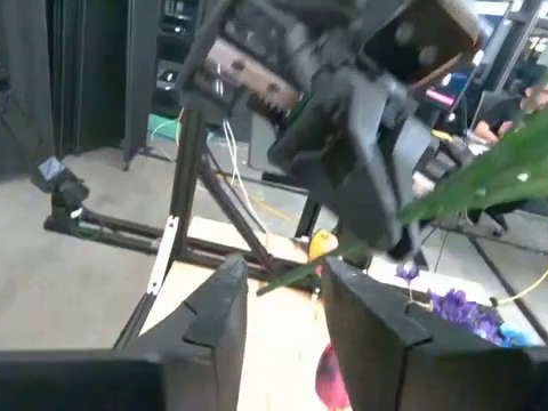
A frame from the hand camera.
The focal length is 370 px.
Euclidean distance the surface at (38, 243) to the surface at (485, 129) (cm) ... 311
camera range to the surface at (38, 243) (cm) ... 186
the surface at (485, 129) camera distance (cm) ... 287
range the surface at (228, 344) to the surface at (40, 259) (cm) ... 207
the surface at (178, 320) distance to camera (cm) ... 7
